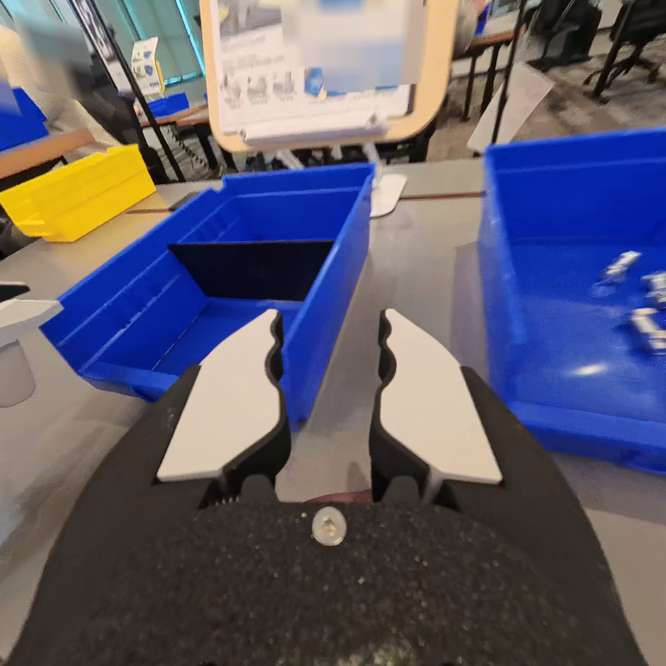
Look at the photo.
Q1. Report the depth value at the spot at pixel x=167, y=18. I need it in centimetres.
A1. 499.5 cm

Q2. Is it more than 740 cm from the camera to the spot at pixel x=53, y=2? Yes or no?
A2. No

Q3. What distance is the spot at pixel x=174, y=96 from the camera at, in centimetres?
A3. 239.7 cm

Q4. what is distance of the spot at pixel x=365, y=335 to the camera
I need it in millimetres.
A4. 282 mm

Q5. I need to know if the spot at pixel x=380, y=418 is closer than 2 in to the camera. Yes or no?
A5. No

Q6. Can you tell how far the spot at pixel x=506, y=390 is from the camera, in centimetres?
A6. 14.9 cm

